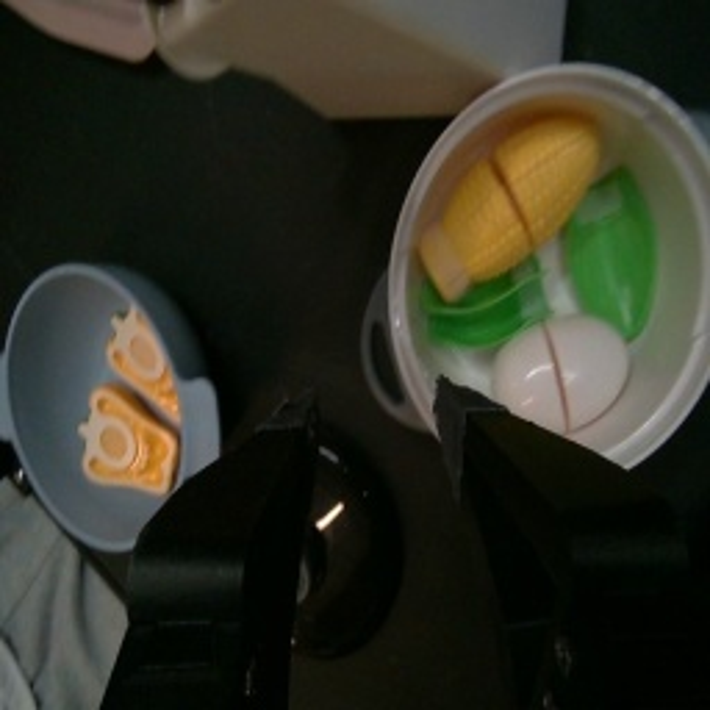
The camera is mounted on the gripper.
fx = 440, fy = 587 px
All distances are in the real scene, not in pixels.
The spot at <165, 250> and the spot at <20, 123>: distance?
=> They're about 132 millimeters apart.
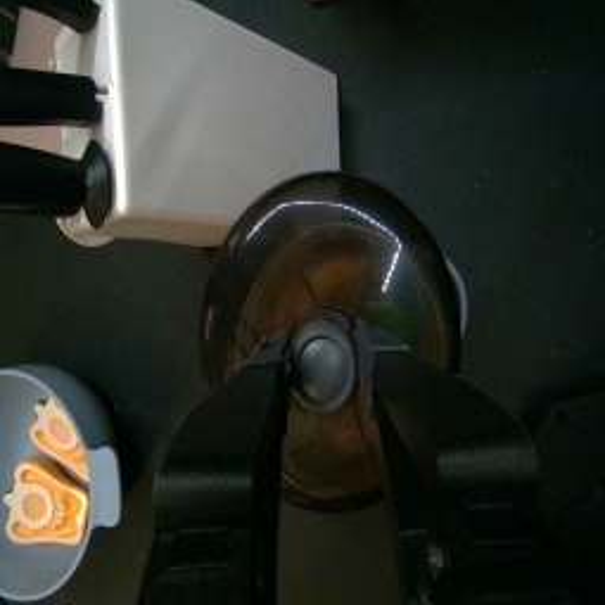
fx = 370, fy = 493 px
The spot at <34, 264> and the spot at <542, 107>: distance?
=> They're about 378 millimeters apart.
